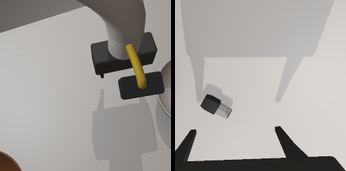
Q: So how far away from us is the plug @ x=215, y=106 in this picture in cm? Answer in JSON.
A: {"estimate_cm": 16}
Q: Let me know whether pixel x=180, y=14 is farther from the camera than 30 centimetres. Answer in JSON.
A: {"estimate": false}
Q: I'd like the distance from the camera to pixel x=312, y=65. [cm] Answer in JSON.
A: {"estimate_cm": 18}
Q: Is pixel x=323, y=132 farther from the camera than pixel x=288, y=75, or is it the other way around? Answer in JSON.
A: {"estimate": "pixel x=323, y=132"}
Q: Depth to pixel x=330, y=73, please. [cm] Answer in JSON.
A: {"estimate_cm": 18}
